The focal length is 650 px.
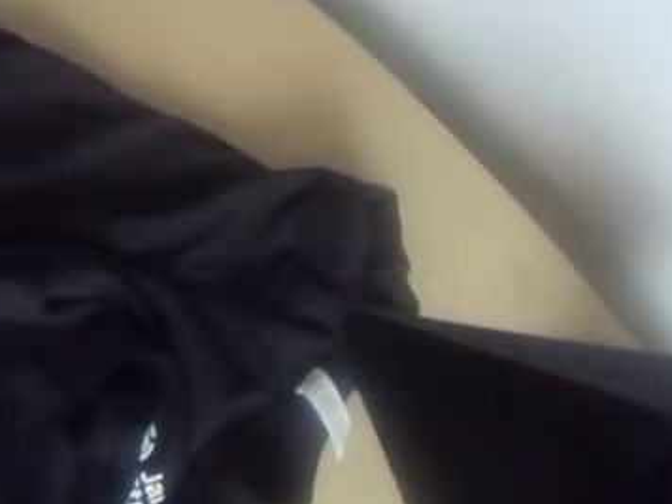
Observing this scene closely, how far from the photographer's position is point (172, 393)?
0.29 metres

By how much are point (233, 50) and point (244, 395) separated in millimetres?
215

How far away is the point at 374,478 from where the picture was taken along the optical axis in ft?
1.11

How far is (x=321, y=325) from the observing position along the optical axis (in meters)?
0.34

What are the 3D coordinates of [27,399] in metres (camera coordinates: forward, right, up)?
(0.272, -0.138, -0.072)

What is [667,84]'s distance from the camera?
424 millimetres

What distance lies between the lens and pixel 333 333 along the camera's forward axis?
34.3 centimetres

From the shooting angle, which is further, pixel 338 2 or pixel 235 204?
pixel 338 2

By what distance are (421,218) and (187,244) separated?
153mm

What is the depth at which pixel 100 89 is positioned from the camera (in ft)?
1.09

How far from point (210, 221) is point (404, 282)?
10.7 centimetres

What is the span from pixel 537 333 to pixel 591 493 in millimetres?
363

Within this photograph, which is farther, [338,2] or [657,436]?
[338,2]

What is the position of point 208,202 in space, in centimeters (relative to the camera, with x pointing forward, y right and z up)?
(32.2, -6.4, 2.5)

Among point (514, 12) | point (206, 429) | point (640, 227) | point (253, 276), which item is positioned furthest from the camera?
point (640, 227)

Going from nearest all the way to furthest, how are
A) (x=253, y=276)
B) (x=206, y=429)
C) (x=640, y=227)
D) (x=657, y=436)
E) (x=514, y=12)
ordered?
(x=657, y=436) < (x=206, y=429) < (x=253, y=276) < (x=514, y=12) < (x=640, y=227)

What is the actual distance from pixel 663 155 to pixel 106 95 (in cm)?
41.5

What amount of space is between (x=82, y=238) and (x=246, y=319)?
9.0 centimetres

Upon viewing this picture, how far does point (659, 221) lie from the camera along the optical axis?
0.51m

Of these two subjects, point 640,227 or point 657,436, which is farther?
point 640,227

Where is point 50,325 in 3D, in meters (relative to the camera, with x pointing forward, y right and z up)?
(0.280, -0.131, -0.037)

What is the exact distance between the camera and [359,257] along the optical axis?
1.118ft

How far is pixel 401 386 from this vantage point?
95 mm
